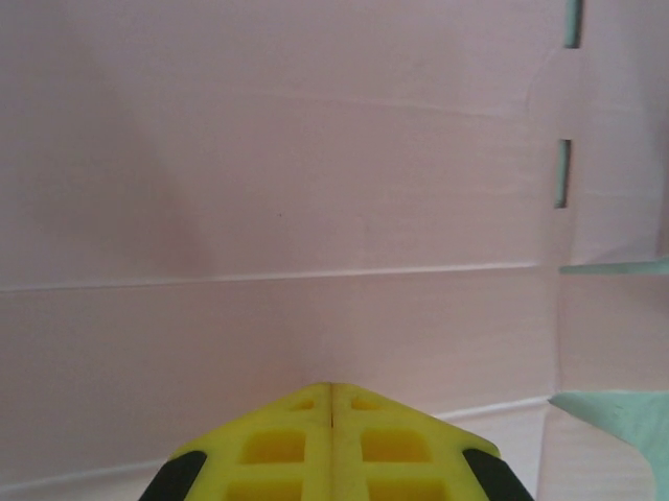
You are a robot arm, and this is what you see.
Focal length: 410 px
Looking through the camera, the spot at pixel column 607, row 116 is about 13 centimeters away.
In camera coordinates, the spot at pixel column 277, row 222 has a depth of 10 centimeters.
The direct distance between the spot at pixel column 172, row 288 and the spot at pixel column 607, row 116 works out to 14 centimeters.
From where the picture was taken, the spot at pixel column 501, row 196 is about 12 centimeters away.
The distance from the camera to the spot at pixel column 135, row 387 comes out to 9 centimeters.
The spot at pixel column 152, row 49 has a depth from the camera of 9 centimeters.
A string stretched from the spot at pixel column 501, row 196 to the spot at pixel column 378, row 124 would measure 4 centimeters.
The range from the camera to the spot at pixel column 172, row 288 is 9 centimeters.
